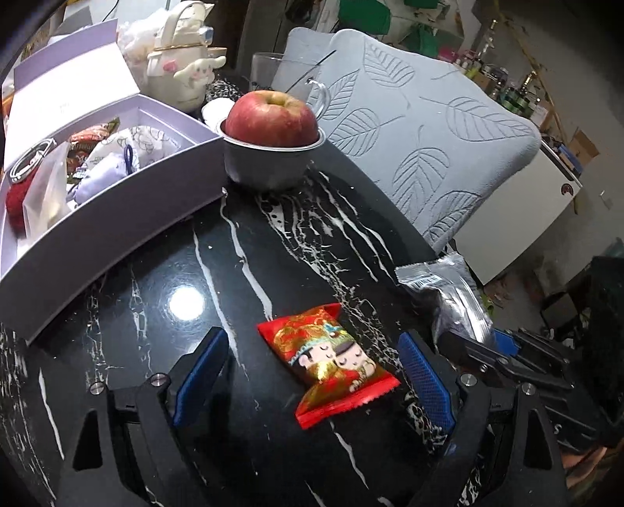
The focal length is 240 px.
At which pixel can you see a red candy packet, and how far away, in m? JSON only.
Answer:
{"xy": [332, 359], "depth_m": 0.104}

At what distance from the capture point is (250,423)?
10.4 centimetres

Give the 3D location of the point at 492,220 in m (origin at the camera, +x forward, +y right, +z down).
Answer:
(1.098, 1.071, -0.257)

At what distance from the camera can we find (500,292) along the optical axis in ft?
4.162

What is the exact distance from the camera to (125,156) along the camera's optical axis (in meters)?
0.121

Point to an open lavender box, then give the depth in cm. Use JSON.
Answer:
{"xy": [117, 195], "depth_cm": 10.5}

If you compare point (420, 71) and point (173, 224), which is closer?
point (173, 224)

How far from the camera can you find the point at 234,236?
0.173 meters

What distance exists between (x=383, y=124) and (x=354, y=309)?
0.341m

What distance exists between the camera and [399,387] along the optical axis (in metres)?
0.135

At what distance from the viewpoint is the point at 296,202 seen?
0.212 metres

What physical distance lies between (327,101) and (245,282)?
228 mm

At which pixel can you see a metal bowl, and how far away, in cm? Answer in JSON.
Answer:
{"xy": [269, 164], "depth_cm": 17.0}

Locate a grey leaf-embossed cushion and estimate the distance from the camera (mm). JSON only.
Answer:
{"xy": [421, 133], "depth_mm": 311}

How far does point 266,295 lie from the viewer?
153mm

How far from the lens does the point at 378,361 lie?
0.470 feet

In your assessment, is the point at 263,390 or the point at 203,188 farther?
the point at 203,188

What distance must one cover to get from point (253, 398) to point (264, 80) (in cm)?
30.0

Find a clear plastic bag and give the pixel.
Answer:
(47, 195)

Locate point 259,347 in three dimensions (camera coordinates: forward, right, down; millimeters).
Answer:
(132, -30, 48)

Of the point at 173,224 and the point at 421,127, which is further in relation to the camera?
the point at 421,127

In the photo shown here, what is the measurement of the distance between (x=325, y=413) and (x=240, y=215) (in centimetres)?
15.5

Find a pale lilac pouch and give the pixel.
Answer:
(101, 179)
